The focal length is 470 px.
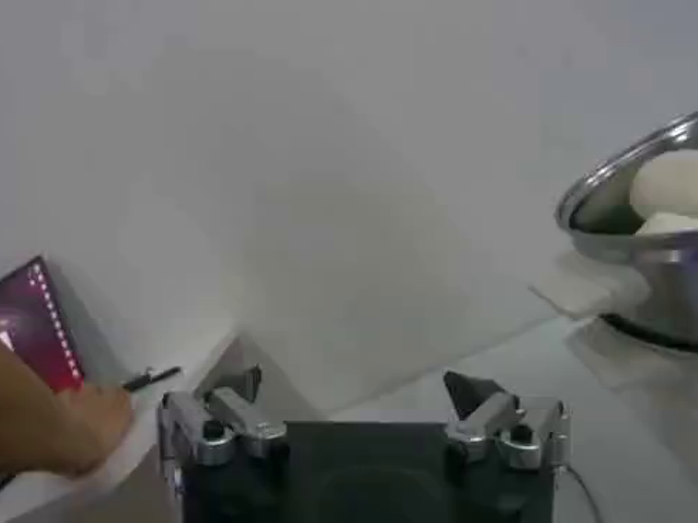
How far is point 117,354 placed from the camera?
31.59 inches

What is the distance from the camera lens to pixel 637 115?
0.60 metres

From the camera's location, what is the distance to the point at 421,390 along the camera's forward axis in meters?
0.68

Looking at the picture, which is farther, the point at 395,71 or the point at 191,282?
the point at 191,282

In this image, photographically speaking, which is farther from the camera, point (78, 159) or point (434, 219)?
point (78, 159)

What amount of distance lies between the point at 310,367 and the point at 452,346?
22.4cm

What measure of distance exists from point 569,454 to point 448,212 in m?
0.34

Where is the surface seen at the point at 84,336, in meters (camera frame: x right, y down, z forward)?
(-0.465, 0.131, 0.806)

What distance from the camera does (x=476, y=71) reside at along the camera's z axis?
2.029ft

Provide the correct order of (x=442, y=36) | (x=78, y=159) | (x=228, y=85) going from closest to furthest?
(x=442, y=36)
(x=228, y=85)
(x=78, y=159)

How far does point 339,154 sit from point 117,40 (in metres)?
0.37

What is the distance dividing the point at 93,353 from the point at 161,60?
0.51 metres

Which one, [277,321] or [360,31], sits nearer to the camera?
[360,31]

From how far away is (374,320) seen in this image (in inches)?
28.11

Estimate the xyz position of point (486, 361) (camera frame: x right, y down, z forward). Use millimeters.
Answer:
(193, 141, 663)

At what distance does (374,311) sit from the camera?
71.1 centimetres

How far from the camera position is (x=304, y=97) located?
2.161 ft

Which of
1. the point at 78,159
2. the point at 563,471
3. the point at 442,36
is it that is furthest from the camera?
the point at 78,159

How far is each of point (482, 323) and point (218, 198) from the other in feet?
1.43

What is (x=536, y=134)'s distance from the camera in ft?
2.05

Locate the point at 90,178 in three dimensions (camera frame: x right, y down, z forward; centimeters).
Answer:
(-41.5, -13.4, 74.0)

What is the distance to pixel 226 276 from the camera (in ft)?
2.42
